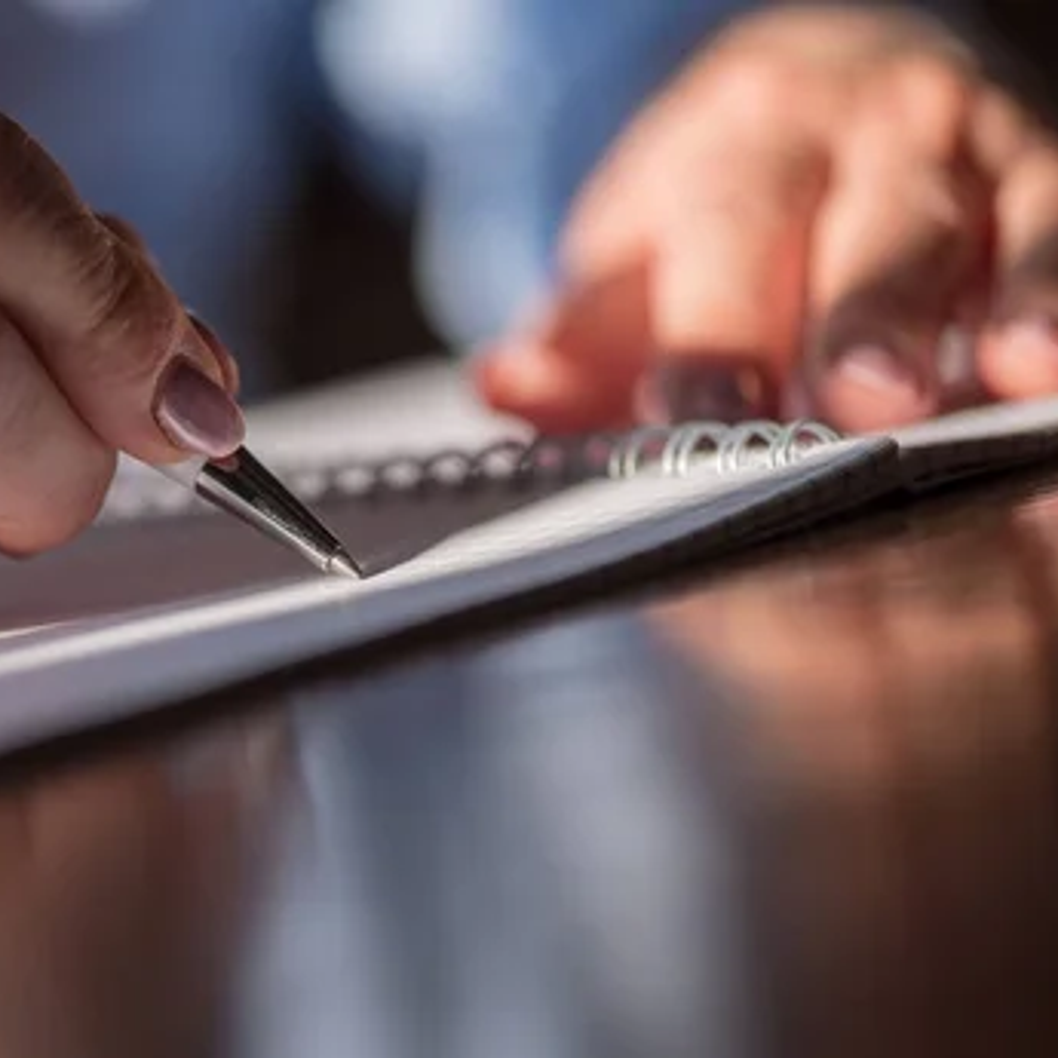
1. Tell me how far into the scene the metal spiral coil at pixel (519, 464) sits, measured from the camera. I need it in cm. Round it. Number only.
47
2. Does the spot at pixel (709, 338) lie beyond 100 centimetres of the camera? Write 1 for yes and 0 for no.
0
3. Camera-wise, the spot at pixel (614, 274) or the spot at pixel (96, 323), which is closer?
spot at pixel (96, 323)
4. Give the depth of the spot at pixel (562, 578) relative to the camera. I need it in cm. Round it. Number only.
37
